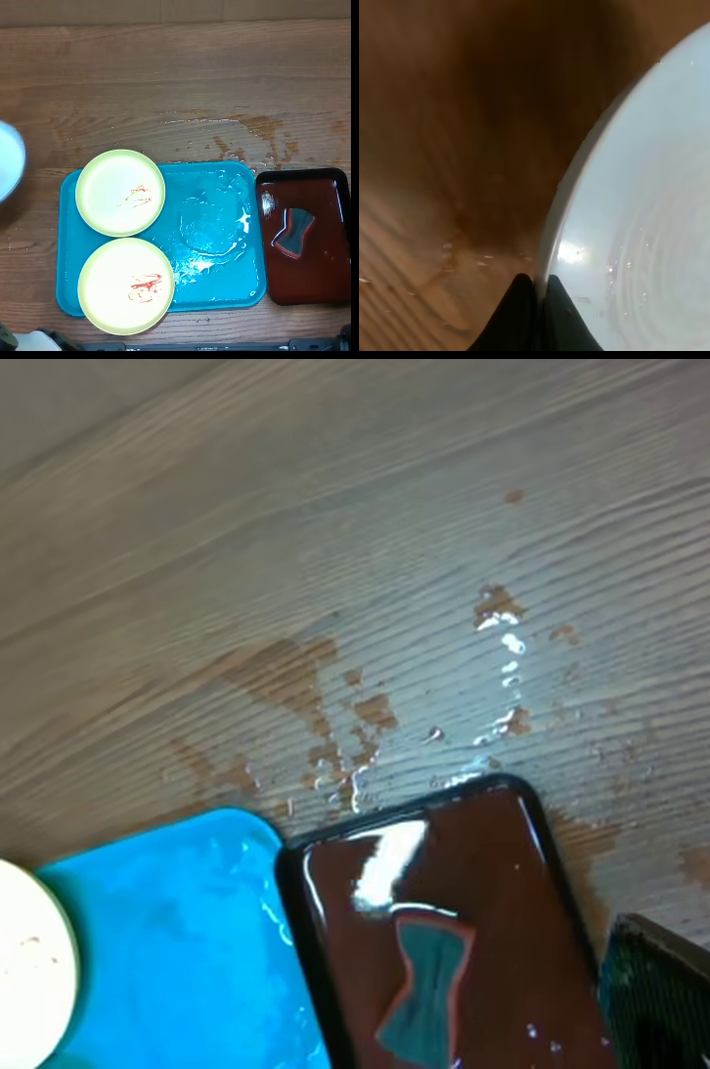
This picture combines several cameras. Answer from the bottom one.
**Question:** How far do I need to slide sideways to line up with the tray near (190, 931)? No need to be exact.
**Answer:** 8 cm left or so.

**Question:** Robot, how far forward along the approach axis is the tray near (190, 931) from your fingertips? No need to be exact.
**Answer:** 32 cm along the approach axis.

